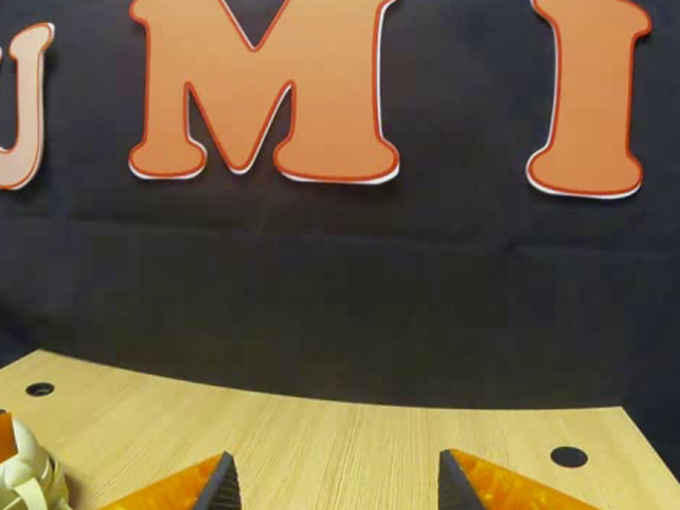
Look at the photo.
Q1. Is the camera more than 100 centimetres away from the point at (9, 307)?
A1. no

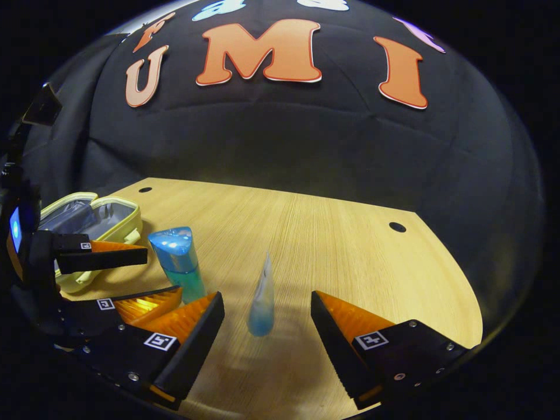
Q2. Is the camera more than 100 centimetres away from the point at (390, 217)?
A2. no

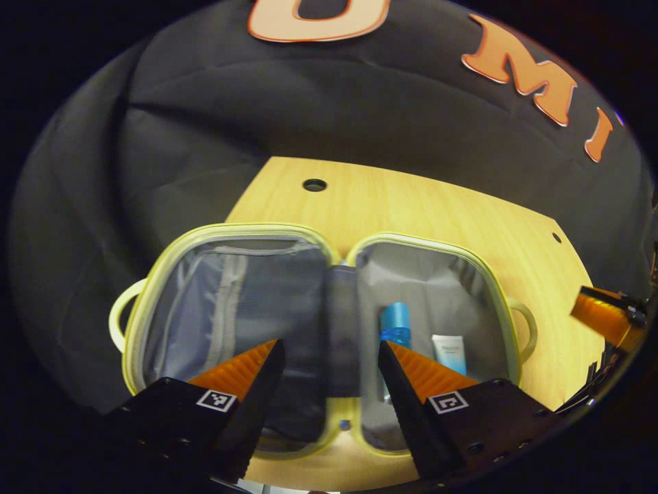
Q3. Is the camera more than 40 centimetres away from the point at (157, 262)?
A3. no

